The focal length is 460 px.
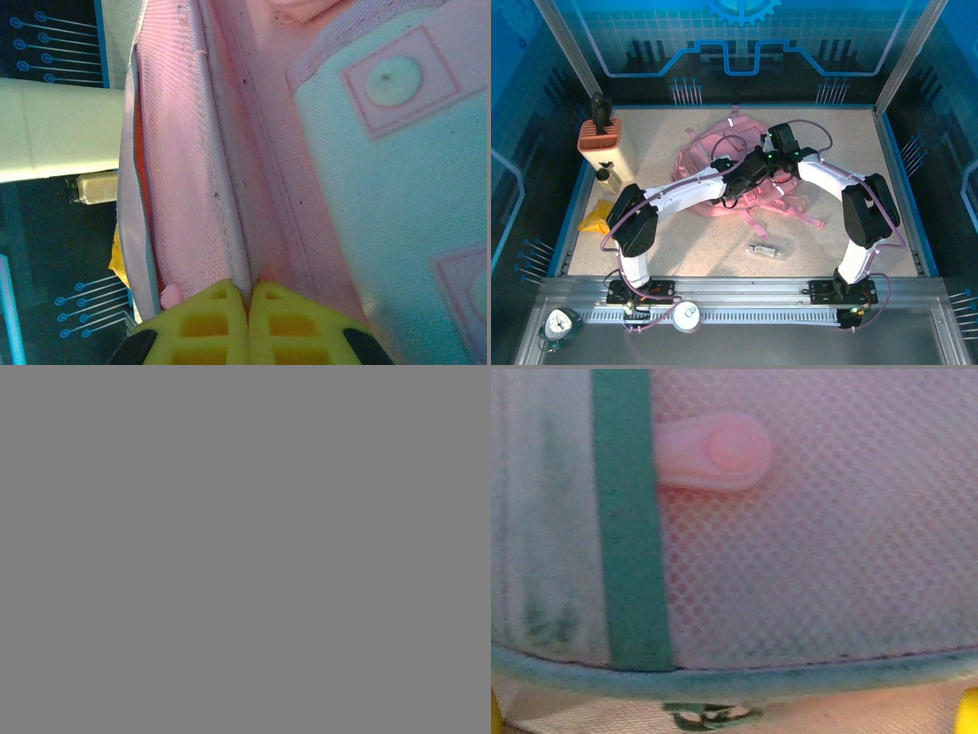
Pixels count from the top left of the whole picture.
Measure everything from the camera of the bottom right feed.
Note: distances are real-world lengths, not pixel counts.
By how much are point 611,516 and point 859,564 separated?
0.05 metres

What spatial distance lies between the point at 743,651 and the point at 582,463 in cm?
4.9

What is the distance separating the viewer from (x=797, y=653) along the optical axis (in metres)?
0.09

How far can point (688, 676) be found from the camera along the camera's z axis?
87mm

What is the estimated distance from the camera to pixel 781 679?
0.09 metres

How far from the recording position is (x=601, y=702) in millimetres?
92

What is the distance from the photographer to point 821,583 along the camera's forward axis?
91mm

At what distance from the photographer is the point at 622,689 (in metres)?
0.09

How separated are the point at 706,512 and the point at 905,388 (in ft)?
0.15

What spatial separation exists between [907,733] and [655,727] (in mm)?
54

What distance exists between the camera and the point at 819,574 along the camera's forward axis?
0.09 m

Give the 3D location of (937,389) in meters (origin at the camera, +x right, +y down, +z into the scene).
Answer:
(0.041, -0.032, 0.093)

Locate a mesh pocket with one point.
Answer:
(872,474)

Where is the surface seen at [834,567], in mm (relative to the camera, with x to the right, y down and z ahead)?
(20, 3, 91)

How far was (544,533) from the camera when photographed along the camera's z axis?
0.09 metres
